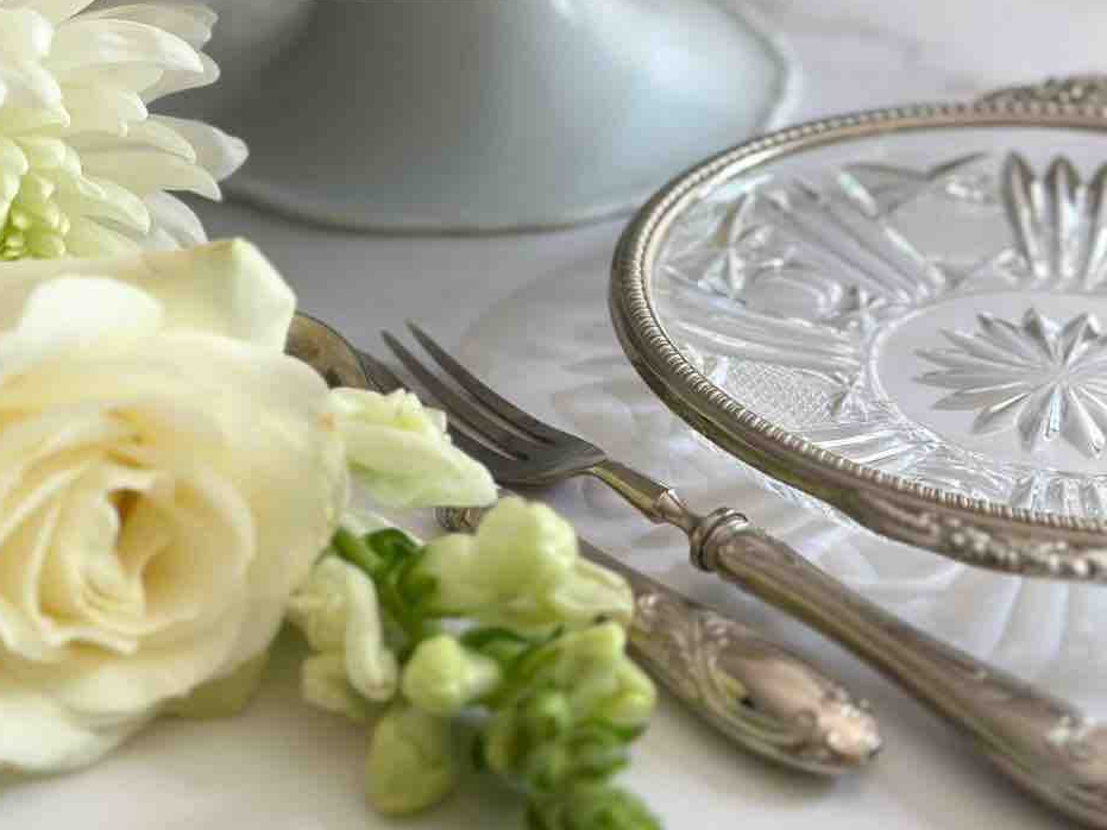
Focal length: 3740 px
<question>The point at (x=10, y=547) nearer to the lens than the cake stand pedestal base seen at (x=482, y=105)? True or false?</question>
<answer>true</answer>
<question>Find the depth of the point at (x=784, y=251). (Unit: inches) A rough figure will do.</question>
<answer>about 28in</answer>
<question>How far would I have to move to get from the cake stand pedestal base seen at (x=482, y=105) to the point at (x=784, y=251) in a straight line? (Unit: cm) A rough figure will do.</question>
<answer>about 10cm</answer>
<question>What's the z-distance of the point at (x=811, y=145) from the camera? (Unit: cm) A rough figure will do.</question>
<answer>about 72cm</answer>
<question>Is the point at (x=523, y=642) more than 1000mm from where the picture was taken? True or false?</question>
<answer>false</answer>
